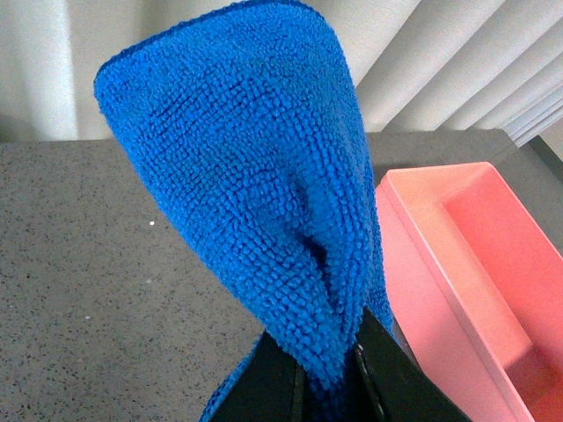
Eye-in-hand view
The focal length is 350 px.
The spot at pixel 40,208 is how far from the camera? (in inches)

Roughly 13.0 inches

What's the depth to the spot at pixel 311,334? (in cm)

Roughly 6.8 centimeters

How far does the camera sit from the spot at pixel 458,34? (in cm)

Roughly 47.4 centimeters

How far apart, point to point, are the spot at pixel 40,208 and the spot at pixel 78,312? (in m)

Roughly 0.110 meters

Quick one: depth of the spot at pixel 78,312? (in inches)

Roughly 11.7 inches

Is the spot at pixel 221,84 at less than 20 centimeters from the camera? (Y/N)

Y

